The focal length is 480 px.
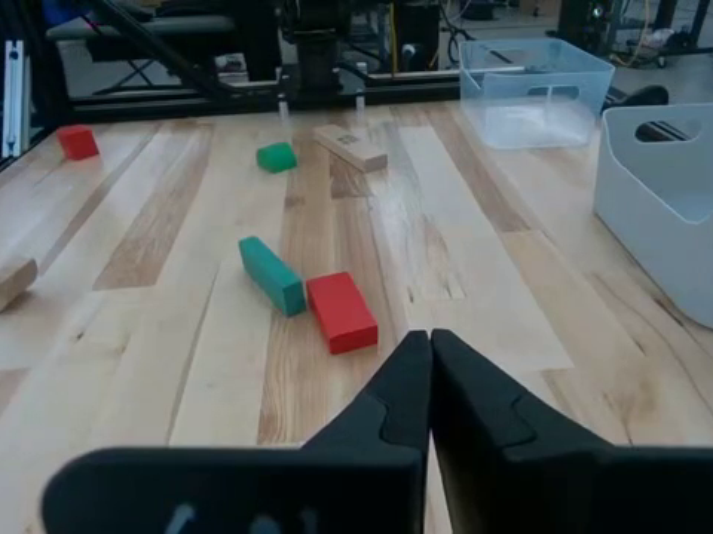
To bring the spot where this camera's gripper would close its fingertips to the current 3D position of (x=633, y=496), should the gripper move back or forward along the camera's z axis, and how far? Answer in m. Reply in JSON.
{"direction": "back", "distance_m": 0.076}

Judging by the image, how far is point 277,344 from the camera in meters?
0.296

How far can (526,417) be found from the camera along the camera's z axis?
64 millimetres

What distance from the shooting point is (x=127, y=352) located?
30.0cm

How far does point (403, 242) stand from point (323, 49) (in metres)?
0.393

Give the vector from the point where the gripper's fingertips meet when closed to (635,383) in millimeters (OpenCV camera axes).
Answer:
(137, 46, 145)

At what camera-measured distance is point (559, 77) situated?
485 mm

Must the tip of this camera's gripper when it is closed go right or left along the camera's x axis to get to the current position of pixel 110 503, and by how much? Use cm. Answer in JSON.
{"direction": "left", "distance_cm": 3.4}

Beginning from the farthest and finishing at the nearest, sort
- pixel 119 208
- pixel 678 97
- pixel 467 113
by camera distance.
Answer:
1. pixel 678 97
2. pixel 467 113
3. pixel 119 208

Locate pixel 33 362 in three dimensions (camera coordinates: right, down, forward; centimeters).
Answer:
(-19.5, 5.8, 29.6)

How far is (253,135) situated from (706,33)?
5.802 metres

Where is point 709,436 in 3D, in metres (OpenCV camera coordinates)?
(0.174, 0.084, 0.223)

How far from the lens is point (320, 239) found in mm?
395

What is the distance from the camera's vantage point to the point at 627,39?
4.848 m

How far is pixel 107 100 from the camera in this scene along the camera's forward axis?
706mm

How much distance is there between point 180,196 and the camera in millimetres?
476

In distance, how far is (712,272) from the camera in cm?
26.2

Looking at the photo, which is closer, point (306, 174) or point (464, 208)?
point (464, 208)

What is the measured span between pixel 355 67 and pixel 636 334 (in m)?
0.586

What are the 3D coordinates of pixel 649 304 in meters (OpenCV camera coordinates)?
(0.196, 0.025, 0.305)

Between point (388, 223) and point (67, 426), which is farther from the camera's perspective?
point (388, 223)

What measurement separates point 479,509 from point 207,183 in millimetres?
481

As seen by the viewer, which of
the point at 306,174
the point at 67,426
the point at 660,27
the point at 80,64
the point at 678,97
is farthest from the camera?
the point at 660,27

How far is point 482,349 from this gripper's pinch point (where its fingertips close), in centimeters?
18.7

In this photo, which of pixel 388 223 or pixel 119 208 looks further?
pixel 119 208

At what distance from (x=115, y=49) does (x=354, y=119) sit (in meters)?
0.653

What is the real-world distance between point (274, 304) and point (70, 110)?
0.539 meters
